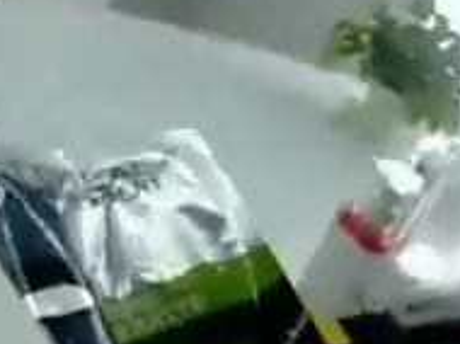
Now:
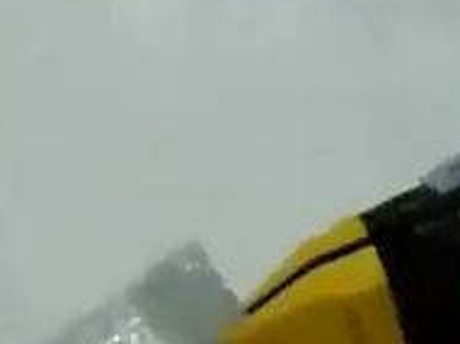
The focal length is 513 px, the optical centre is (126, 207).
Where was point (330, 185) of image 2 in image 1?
out of view
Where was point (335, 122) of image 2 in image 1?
out of view
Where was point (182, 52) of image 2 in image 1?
out of view
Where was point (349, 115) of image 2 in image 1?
out of view
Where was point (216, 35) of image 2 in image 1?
out of view
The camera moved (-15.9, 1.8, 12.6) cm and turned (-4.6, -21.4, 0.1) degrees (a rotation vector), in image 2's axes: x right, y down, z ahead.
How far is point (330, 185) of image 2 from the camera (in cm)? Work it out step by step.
In image 1: out of view, so can't triangulate
Estimated depth: about 22.5 cm
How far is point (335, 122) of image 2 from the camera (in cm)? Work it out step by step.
In image 1: out of view, so can't triangulate
Estimated depth: about 27.2 cm
